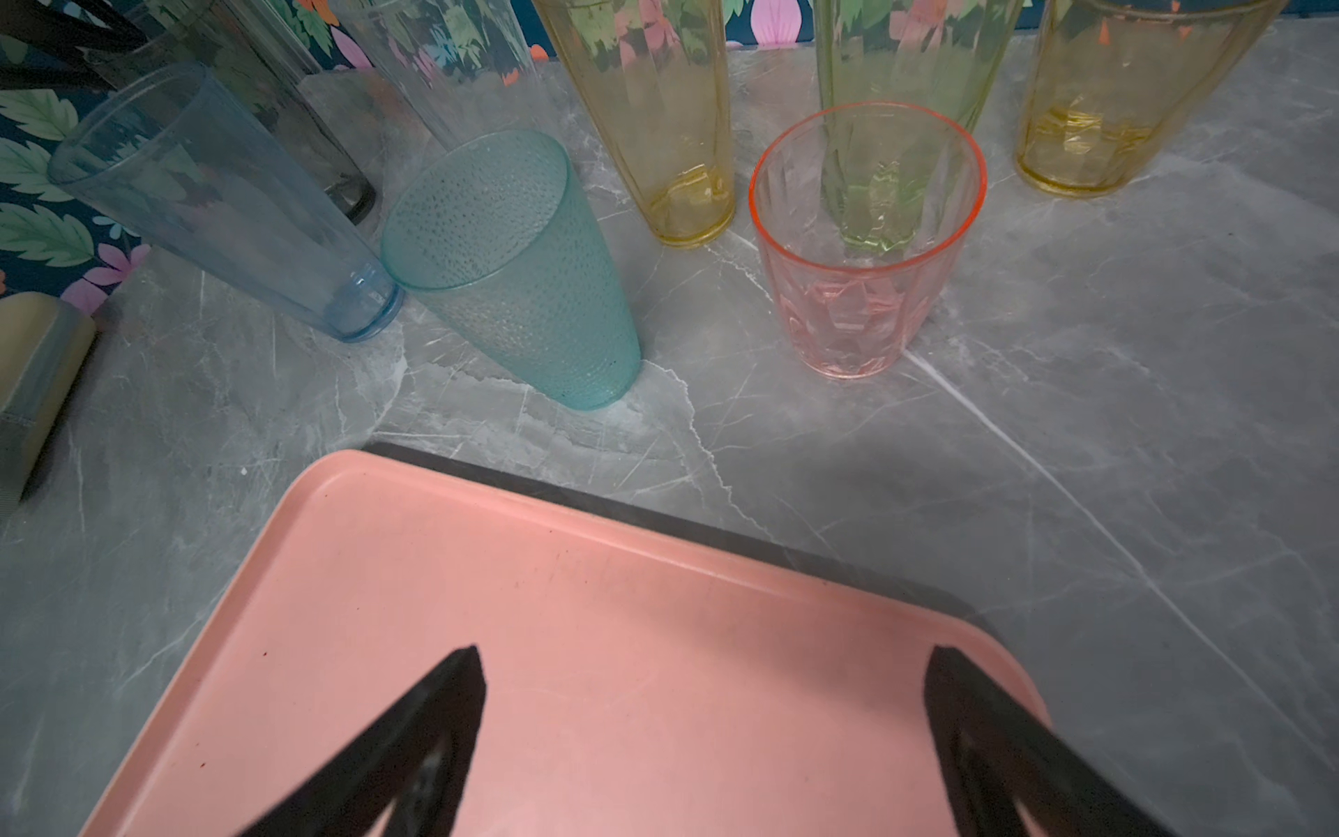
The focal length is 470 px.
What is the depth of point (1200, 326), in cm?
21.5
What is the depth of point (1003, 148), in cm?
28.3
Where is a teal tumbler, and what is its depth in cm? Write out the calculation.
Position in the image: (537, 291)
Endpoints: (473, 343), (588, 204)
Size in pixels = √((588 − 473)² + (343 − 204)²) = 180 px
Physical size ≈ 6.9 cm
Depth = focal length × physical size / size in pixels = 470 × 6.9 / 180 = 18.0 cm
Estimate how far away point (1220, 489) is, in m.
0.187
